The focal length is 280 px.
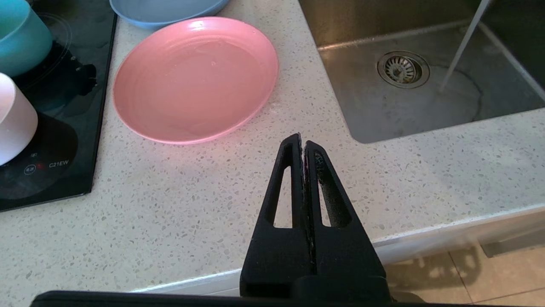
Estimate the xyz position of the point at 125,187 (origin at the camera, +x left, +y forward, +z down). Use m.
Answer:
(0.157, 0.294, 0.032)

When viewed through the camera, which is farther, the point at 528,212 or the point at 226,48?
the point at 226,48

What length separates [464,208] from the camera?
254mm

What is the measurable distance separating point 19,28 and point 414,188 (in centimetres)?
51.4

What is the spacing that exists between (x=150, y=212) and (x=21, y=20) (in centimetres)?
35.1

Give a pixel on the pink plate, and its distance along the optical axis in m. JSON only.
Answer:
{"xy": [194, 79], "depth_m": 0.364}

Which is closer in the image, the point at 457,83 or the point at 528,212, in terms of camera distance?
the point at 528,212

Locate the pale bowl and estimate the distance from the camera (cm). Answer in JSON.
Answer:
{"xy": [12, 119], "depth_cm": 30.7}

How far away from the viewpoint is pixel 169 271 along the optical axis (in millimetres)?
250

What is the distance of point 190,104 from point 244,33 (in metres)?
0.12

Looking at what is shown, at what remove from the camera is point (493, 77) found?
59.0 cm

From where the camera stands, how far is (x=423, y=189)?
0.27 metres

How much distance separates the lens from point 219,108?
334 mm

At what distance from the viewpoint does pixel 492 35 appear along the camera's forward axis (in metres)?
0.64

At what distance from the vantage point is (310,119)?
0.31m

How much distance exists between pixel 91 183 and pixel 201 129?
131mm

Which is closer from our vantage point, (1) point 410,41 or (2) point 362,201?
(2) point 362,201

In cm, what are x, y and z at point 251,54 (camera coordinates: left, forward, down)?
(2.8, 35.9, -13.4)

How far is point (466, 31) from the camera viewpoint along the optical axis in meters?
0.66
